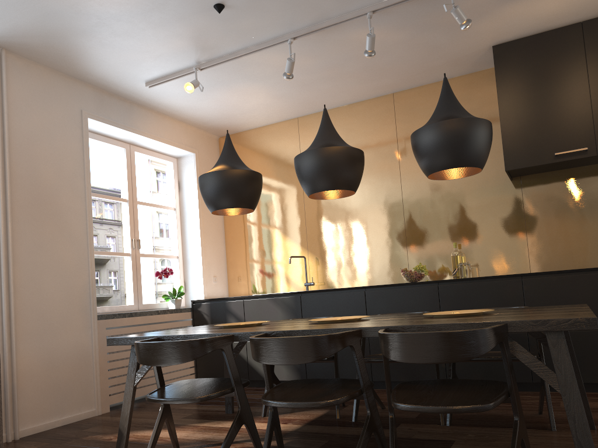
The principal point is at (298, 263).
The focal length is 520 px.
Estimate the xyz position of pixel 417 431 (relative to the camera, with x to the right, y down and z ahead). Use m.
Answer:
(0.69, 0.99, 3.01)

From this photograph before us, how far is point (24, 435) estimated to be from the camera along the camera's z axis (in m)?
3.62

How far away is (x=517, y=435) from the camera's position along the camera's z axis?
1975 millimetres

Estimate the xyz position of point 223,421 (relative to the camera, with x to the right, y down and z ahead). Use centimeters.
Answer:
(-53, 112, 364)

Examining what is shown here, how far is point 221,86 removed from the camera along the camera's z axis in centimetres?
468

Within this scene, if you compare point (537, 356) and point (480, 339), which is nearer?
point (480, 339)

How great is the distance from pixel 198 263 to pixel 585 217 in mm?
3737

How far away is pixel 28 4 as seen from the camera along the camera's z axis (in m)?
3.25

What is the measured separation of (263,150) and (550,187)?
9.75ft

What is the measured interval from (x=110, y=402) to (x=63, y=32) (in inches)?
113

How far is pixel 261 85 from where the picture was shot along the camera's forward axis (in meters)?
4.72

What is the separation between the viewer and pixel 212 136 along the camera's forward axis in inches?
236

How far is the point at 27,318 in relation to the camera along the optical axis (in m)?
3.74

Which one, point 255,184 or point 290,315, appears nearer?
point 255,184

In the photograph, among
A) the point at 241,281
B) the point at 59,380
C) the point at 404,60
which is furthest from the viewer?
the point at 241,281

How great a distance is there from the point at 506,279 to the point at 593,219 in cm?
105

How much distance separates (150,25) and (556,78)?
3.08 m

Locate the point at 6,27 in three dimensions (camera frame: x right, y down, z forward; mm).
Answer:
(-1969, -1586, 3479)

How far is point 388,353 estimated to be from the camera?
1.98 m

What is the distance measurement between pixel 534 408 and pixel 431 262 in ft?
6.05

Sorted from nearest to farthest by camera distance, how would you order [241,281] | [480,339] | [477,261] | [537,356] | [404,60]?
[480,339] < [537,356] < [404,60] < [477,261] < [241,281]

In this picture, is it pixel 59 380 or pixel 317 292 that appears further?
pixel 317 292

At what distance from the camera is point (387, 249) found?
16.8 feet
